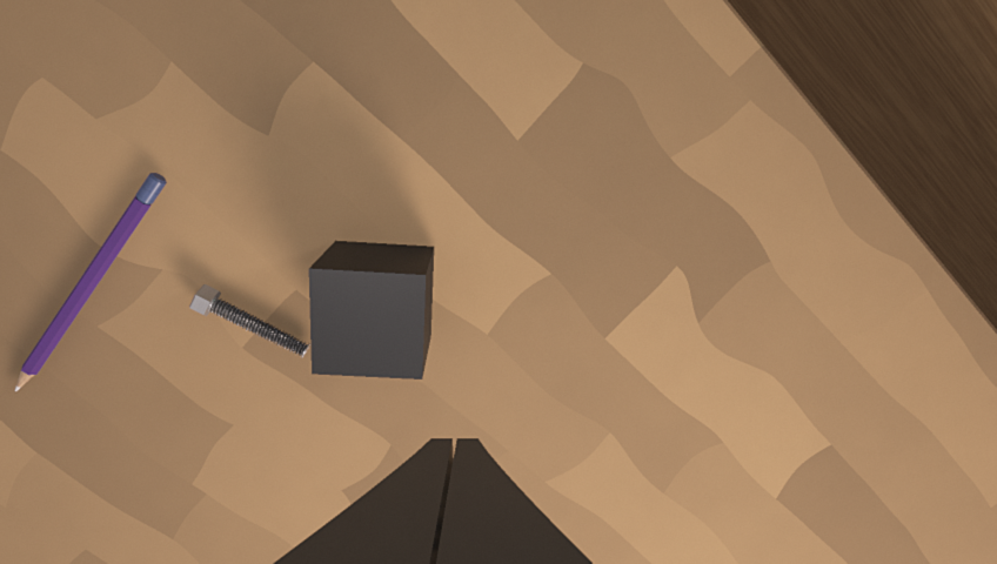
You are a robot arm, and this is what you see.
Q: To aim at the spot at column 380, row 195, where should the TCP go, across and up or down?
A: 0.042 metres to the left, then 0.039 metres up
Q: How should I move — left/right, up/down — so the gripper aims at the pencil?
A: 0.171 metres to the left, then 0.004 metres up
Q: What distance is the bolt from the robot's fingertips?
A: 0.170 metres
